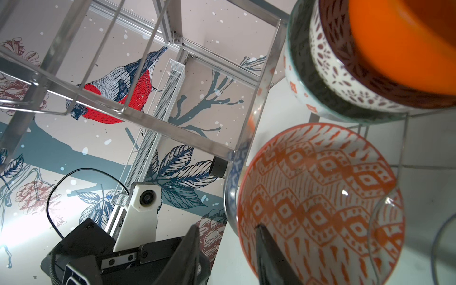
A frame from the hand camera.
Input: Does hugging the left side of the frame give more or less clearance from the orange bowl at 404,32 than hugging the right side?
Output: more
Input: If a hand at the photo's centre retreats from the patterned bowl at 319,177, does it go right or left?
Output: left
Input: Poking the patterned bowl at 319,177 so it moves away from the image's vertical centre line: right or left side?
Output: left
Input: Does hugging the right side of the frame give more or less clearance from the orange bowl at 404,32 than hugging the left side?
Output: less
